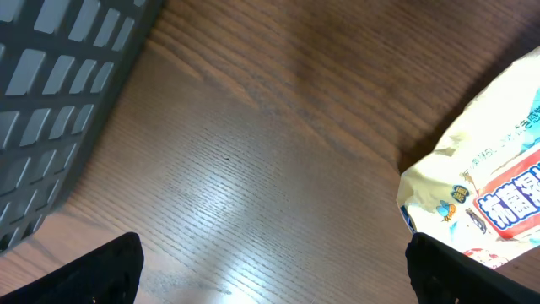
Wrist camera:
From the tips of the fingers, how far forward along the approach axis is the grey slatted plastic basket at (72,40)? Tell me briefly. -> The grey slatted plastic basket is 3.7 in ahead.
camera view, up or down, to get the fingers pointed at the grey slatted plastic basket
Tell me briefly. -> Needs to go up.
left shift needed to align gripper with the snack bag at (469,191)? (yes/no) -> no
How far laterally do the gripper fingers have to travel to be aligned with the grey slatted plastic basket? Tell me briefly. -> That's 4.4 in left.
